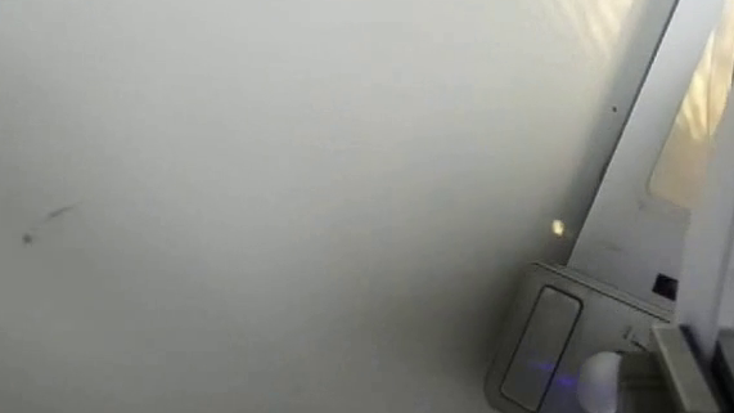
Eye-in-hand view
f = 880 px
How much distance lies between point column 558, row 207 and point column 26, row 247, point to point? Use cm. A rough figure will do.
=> I get 26 cm.
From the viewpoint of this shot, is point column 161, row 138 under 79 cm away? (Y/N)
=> Y.
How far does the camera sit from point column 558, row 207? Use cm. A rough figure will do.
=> 47 cm, roughly.
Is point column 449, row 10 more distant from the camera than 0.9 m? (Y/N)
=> N.
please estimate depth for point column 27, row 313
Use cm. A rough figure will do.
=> I'd estimate 31 cm.
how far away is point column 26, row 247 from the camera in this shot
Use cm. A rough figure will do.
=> Somewhere near 30 cm.
